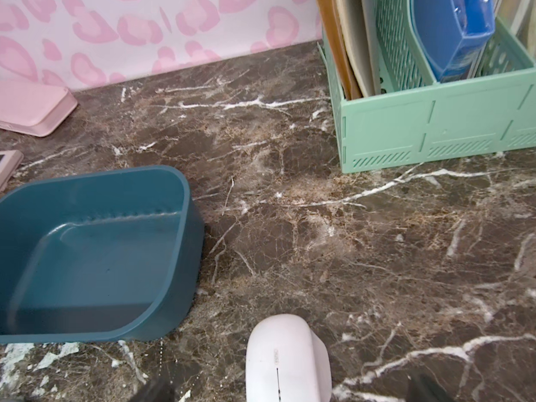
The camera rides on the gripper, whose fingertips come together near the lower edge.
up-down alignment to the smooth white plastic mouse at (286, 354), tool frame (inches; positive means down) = 3.7
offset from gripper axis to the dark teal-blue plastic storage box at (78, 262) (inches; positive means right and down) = (-9.8, 3.8)
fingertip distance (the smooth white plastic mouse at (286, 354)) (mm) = 137
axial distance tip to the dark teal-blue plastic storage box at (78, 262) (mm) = 227
